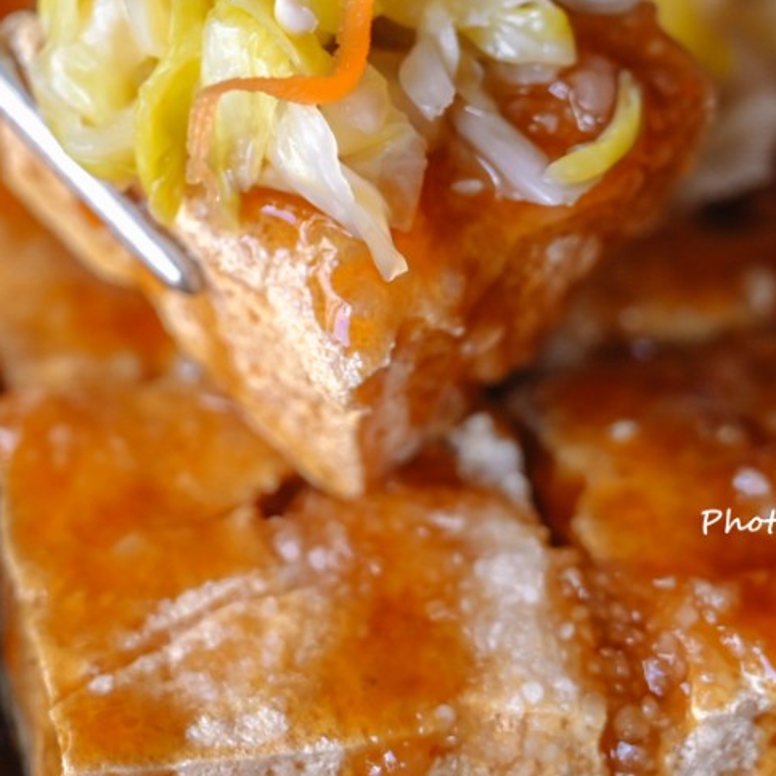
Query: In this picture, how far from the camera is the shredded carrot strip, in inches? Roughly is fine.
Result: 6
Query: what is distance between the spot at pixel (534,174) and the spot at pixel (725,196)
In inches, please. Roughly is fine.
Result: 2
Query: Can you tell how far the fried tofu cube at (426,317) is from the camera, in inches? Roughly is fine.
Result: 6
Query: Between the spot at pixel (725,196) and the spot at pixel (534,174), which is nearer the lens?
Result: spot at pixel (534,174)
Query: Give the depth of the spot at pixel (196,611) relative to the camera. In inches, please. Roughly is fine.
Result: 6
Query: If you stretched a string from the spot at pixel (122,114) straight to the fried tofu cube at (426,317), how long would it be, in inches? Roughly is fine.
Result: 1
Query: distance from camera to the spot at pixel (122,114), in inches? Roughly is fine.
Result: 6
